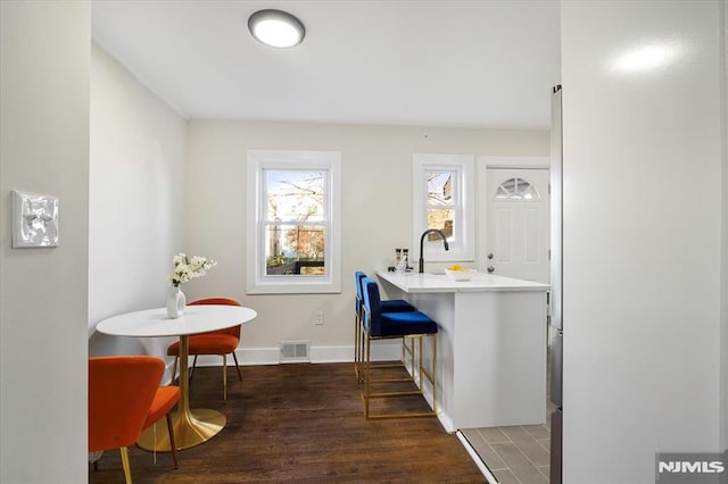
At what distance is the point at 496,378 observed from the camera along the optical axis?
86.3 inches

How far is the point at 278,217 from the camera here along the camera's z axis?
3584 mm

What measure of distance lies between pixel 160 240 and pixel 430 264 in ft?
8.51

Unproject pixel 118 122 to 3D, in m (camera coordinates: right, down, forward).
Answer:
(-1.68, -0.82, 2.27)

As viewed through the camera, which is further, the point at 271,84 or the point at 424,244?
the point at 424,244

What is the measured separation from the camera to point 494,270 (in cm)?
366

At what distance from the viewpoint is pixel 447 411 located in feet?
7.41

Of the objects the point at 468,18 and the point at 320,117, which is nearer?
the point at 468,18

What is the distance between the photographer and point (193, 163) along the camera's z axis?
10.9 ft

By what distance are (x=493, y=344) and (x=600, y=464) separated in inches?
50.1

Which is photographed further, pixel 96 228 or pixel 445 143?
pixel 445 143

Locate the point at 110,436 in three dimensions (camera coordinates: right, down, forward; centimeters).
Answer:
(-105, 81, 137)

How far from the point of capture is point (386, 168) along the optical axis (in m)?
3.51

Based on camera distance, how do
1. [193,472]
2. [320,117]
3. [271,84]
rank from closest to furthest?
[193,472] < [271,84] < [320,117]

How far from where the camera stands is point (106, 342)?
82.7 inches

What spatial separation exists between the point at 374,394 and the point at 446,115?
2.64 meters

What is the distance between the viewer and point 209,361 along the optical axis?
3307 millimetres

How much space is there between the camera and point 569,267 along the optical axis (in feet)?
3.53

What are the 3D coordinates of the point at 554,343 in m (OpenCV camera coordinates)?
(0.68, 0.36, 1.17)

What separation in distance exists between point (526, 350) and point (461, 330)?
0.47m

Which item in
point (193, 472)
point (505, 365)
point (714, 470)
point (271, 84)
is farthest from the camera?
point (271, 84)

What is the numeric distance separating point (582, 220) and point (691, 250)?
33cm

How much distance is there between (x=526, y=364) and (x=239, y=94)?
3.02 m
